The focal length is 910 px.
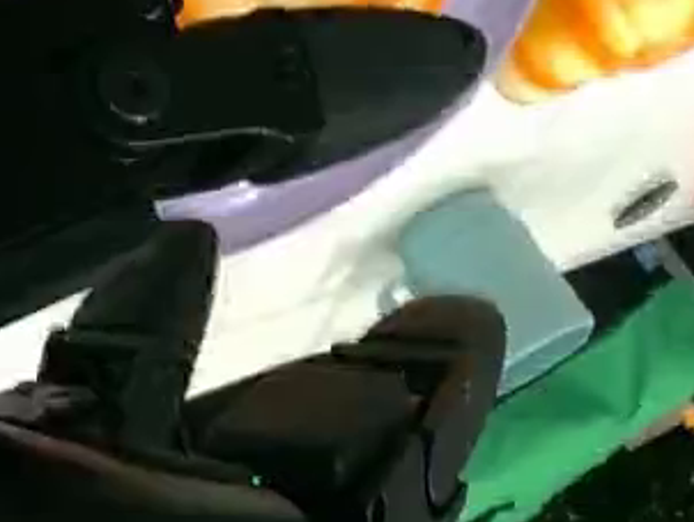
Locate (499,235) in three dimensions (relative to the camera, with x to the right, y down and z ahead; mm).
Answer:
(81, -13, 486)

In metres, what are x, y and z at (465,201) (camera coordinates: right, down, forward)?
(0.064, -0.032, 0.494)

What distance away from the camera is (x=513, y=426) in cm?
101.5

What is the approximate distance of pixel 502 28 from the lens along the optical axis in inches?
12.73

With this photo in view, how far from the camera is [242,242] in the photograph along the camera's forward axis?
0.36m

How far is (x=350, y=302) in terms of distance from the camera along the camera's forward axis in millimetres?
562

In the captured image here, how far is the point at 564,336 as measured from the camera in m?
0.49

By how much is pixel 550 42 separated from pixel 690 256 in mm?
1119

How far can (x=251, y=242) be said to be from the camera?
0.36 m

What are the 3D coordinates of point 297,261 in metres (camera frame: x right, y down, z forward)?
(-0.026, 0.000, 0.468)

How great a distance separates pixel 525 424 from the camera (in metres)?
1.02

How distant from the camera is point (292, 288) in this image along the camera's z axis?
494mm

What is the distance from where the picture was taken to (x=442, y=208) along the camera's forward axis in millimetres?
492
